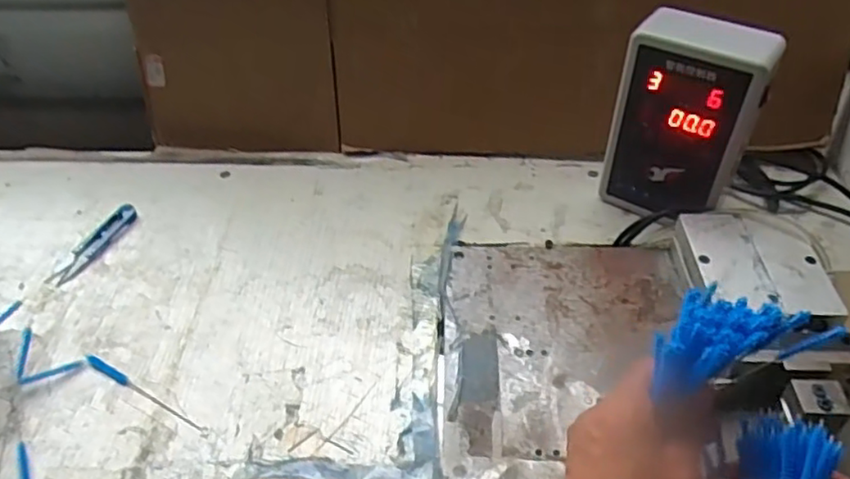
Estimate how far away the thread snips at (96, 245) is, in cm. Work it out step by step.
Edges: (52, 283), (135, 207)
Physical span parallel to the image plane ≈ 10.5 cm
Apparent span = √((135 − 52)² + (283 − 207)²) = 113 px
Focal length ≈ 630 px
Distance = focal length × physical span / apparent span = 630 × 10.5 / 113 = 58.5 cm
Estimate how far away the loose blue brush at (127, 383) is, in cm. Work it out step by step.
Edges: (85, 356), (205, 435)
Physical span parallel to the image plane ≈ 10.9 cm
Apparent span = √((205 − 85)² + (435 − 356)²) = 144 px
Distance = focal length × physical span / apparent span = 630 × 10.9 / 144 = 47.7 cm
